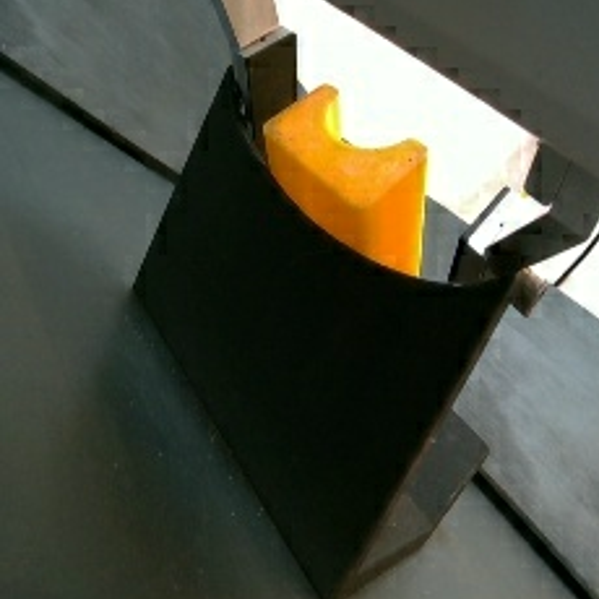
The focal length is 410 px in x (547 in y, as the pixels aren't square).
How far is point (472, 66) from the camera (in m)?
0.067
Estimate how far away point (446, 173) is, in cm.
57.4
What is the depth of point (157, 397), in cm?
11.9
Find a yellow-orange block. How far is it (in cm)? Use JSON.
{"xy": [371, 201], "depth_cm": 11.0}
